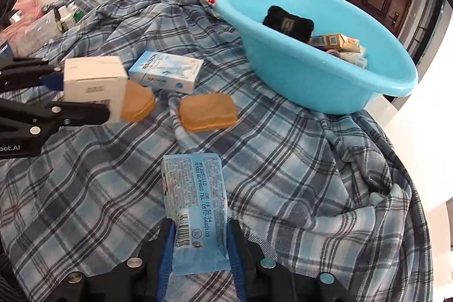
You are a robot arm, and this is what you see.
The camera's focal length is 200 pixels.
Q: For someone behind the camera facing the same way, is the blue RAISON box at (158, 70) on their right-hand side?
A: no
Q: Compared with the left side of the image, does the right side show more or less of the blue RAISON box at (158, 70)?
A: less
